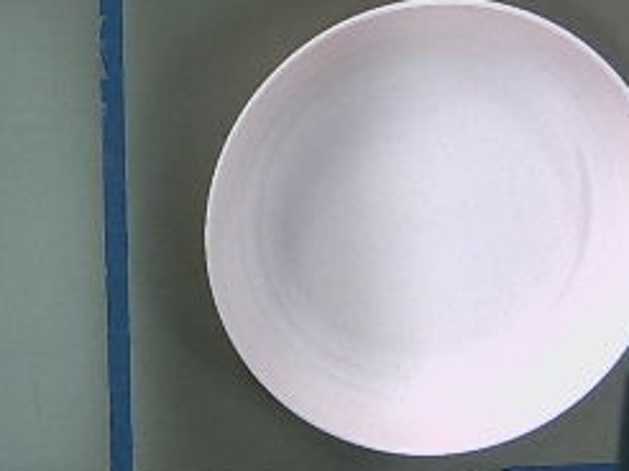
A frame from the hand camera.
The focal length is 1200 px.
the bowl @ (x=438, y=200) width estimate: 195 mm
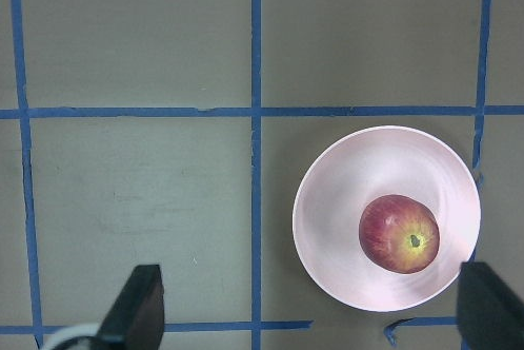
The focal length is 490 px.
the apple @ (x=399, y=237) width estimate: 78 mm
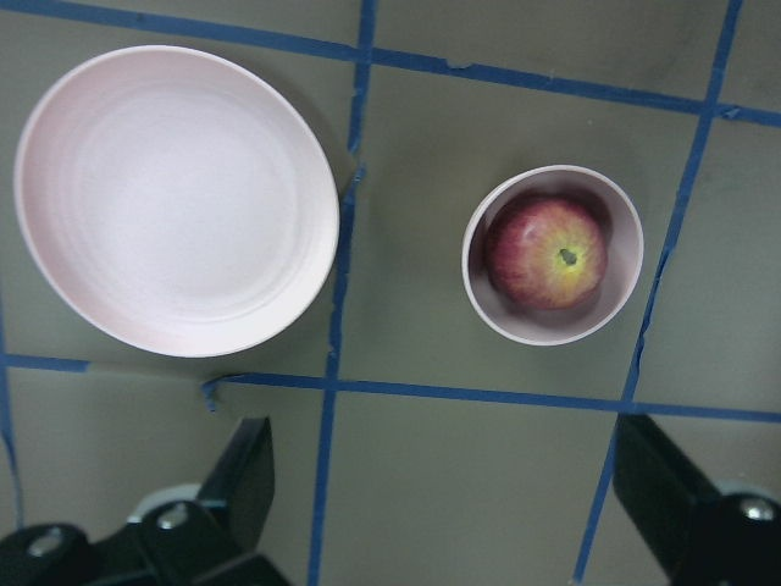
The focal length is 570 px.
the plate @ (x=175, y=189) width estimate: 200 mm
